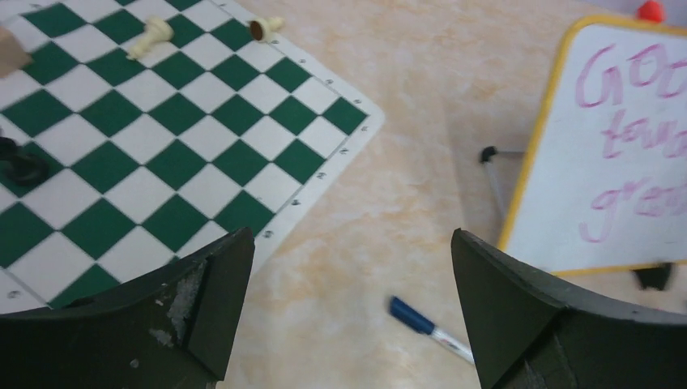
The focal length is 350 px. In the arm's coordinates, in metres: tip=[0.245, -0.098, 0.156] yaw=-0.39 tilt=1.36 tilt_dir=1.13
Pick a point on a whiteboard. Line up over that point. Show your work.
Whiteboard: at (597, 218)
Spot straight below the gripper: (304, 303)
Error right in the picture ≈ 0.245 m
Error up in the picture ≈ 0.070 m
Picture right, in the arm's axes = (cos(yaw), sin(yaw)) = (cos(-0.39), sin(-0.39)) = (0.925, -0.380)
Picture up, in the arm's axes = (-sin(yaw), cos(yaw)) = (0.380, 0.925)
Move = error right × picture right + error up × picture up = 0.245 × (0.925, -0.380) + 0.070 × (0.380, 0.925) = (0.253, -0.028) m
Target = tip + move = (0.245, -0.098) + (0.253, -0.028) = (0.498, -0.126) m
Distance to move = √(0.253² + (-0.028)²) = 0.255 m
Lined up before the move (within 0.02 m)? 0.255 ≥ 0.02, so no
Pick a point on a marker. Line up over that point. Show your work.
Marker: at (408, 316)
Spot straight below the gripper: (304, 303)
Error right in the picture ≈ 0.084 m
Error up in the picture ≈ -0.009 m
Picture right, in the arm's axes = (cos(yaw), sin(yaw)) = (cos(-0.39), sin(-0.39)) = (0.925, -0.380)
Picture up, in the arm's axes = (-sin(yaw), cos(yaw)) = (0.380, 0.925)
Move = error right × picture right + error up × picture up = 0.084 × (0.925, -0.380) + (-0.009) × (0.380, 0.925) = (0.074, -0.040) m
Target = tip + move = (0.245, -0.098) + (0.074, -0.040) = (0.319, -0.138) m
Distance to move = √(0.074² + (-0.040)²) = 0.084 m
Lined up before the move (within 0.02 m)? 0.084 ≥ 0.02, so no
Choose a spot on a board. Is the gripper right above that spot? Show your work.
Board: at (196, 141)
Spot straight below the gripper: (304, 303)
Error right in the picture ≈ -0.104 m
Error up in the picture ≈ 0.131 m
Picture right, in the arm's axes = (cos(yaw), sin(yaw)) = (cos(-0.39), sin(-0.39)) = (0.925, -0.380)
Picture up, in the arm's axes = (-sin(yaw), cos(yaw)) = (0.380, 0.925)
Move = error right × picture right + error up × picture up = -0.104 × (0.925, -0.380) + 0.131 × (0.380, 0.925) = (-0.046, 0.161) m
Target = tip + move = (0.245, -0.098) + (-0.046, 0.161) = (0.199, 0.063) m
Distance to move = √((-0.046)² + 0.161²) = 0.167 m
Lined up (within 0.02 m)? 0.167 ≥ 0.02, so no
